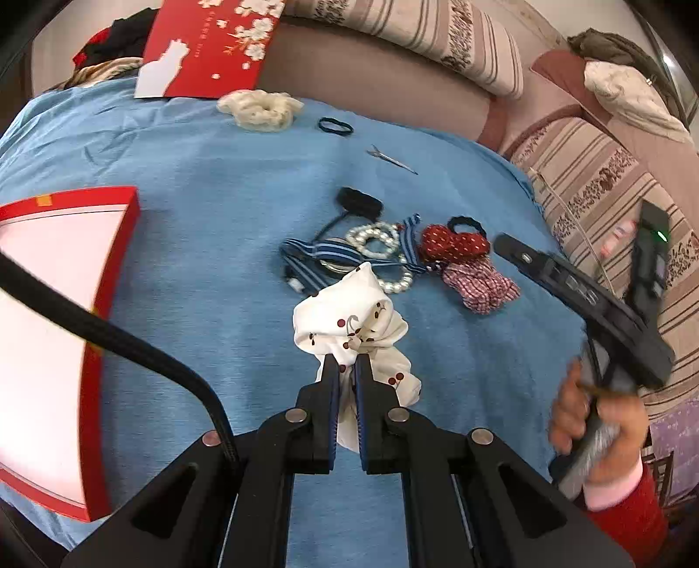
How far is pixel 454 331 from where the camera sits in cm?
24.6

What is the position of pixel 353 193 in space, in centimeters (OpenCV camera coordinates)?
(0.6, -10.7, 27.6)

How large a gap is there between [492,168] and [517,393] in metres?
0.534

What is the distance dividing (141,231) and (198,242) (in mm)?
61

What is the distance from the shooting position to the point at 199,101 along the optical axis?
313 mm

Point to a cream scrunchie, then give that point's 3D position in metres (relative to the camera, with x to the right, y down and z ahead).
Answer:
(259, 109), at (-0.124, -0.256, 0.298)

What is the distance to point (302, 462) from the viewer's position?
0.060m

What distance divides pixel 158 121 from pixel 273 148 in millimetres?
197

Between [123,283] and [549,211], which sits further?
[549,211]

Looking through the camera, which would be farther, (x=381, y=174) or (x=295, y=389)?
(x=381, y=174)

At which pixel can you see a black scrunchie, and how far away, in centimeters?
[360,201], 27.4 centimeters

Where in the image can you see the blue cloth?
(196, 209)

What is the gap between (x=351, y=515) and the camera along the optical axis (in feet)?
0.439

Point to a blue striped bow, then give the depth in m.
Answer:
(318, 253), 0.226 m

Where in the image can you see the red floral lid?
(209, 47)

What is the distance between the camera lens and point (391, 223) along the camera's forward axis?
29.5 cm

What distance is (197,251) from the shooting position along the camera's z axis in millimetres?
195

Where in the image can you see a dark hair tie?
[335,126]

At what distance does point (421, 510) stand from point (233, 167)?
0.311 m

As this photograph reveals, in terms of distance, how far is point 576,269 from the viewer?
121mm

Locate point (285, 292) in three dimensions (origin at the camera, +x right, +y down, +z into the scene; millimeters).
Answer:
(-49, 0, 207)

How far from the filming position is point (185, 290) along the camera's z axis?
17.7 centimetres

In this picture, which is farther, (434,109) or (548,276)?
(434,109)
